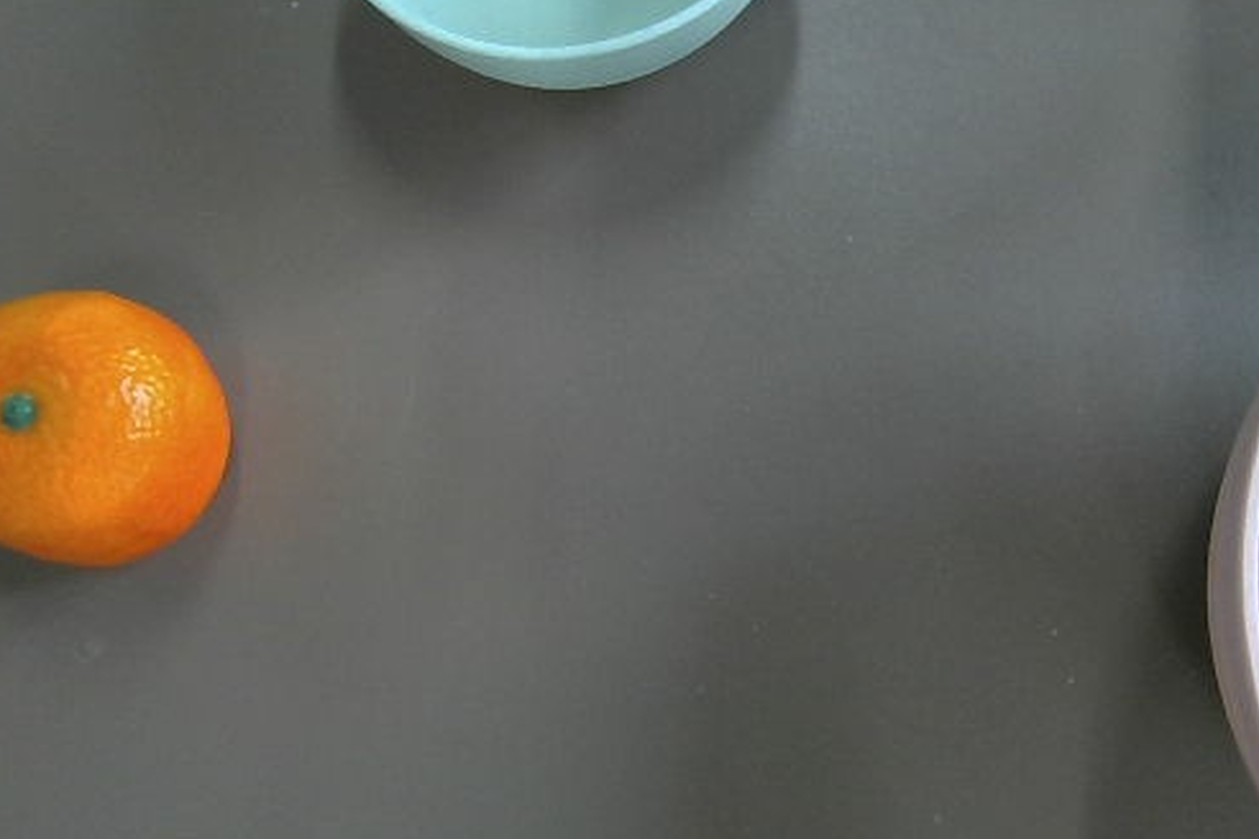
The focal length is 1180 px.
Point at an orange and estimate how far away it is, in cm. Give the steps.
Position in the image: (72, 431)
Edge pixels: (34, 553), (119, 298)
Size in the image = √((119 − 34)² + (553 − 298)²) = 269 px
Real size ≈ 6.6 cm
Depth = focal length × real size ÷ size in the image = 1180 × 6.6 ÷ 269 = 29.0 cm
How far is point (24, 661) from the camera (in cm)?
33.1
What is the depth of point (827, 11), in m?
0.342
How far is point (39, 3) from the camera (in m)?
0.363
